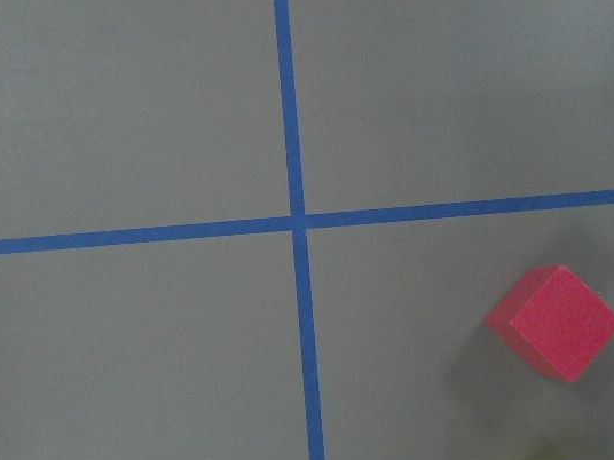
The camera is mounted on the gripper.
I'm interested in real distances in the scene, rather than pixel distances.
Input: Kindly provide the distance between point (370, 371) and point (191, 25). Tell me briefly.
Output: Roughly 275 millimeters.
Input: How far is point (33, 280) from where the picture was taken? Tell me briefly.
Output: About 369 millimeters from the camera.
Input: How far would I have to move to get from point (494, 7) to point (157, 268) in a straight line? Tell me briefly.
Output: Just about 305 millimeters.
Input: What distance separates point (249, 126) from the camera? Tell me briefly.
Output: Roughly 376 millimeters.
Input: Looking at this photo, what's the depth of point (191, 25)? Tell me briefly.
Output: Somewhere near 384 millimeters.
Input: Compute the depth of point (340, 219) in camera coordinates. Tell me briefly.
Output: Roughly 369 millimeters from the viewpoint.
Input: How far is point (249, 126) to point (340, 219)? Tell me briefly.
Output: Somewhere around 92 millimeters.
